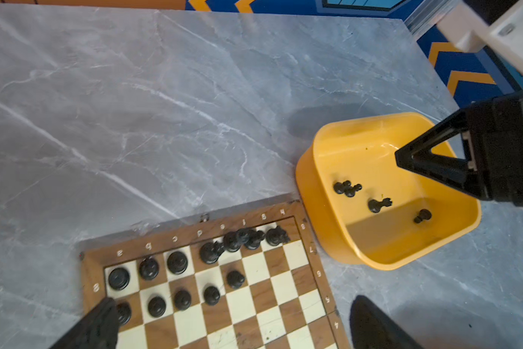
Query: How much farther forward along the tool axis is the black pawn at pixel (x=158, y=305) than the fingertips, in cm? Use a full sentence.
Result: The forward offset of the black pawn at pixel (x=158, y=305) from the gripper's fingertips along the tool axis is 8.8 cm.
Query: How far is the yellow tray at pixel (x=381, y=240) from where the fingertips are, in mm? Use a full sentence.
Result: The gap between the jaw tips and the yellow tray at pixel (x=381, y=240) is about 327 mm.
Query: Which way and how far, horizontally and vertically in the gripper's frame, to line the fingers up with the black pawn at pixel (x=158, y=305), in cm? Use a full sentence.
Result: Aligning the claw with the black pawn at pixel (x=158, y=305) in gripper coordinates takes 6.7 cm to the left and 11.5 cm down.
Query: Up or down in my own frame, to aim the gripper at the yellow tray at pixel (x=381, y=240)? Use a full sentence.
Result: To aim directly at the yellow tray at pixel (x=381, y=240), the end effector must shift, in its own frame, down.
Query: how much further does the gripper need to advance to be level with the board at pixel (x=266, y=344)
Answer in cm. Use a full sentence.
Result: Measured along the approach axis, the fingertips are short of the board at pixel (x=266, y=344) by 8.5 cm.
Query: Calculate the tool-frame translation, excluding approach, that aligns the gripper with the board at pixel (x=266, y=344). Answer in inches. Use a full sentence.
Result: To line the gripper up with the board at pixel (x=266, y=344) in its own frame, it should move 1.2 in to the right and 6.5 in down.
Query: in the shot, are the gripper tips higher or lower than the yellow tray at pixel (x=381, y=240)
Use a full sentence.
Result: In the shot, the gripper tips appear lower than the yellow tray at pixel (x=381, y=240).
